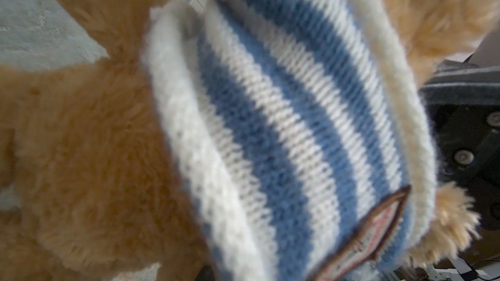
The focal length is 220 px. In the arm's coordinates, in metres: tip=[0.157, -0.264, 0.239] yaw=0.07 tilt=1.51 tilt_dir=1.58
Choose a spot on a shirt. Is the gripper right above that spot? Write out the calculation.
Shirt: at (286, 128)
Spot straight below the gripper: (247, 276)
Offset right in the image ≈ -0.040 m (measured parallel to the ground, though from here the point appears right of the landing spot)
Offset up in the image ≈ -0.004 m
Image right, in the arm's axes = (cos(yaw), sin(yaw)) = (cos(0.07), sin(0.07)) = (0.998, 0.070)
Image up, in the arm's axes = (-sin(yaw), cos(yaw)) = (-0.070, 0.998)
Move = offset right · image right + offset up · image up = -0.040 · (0.998, 0.070) + (-0.004) · (-0.070, 0.998) = (-0.040, -0.007) m
Target = tip + move = (0.157, -0.264) + (-0.040, -0.007) = (0.117, -0.271) m
Length of the move = √((-0.040)² + (-0.007)²) = 0.041 m
Lined up (within 0.02 m)? 0.041 ≥ 0.02, so no
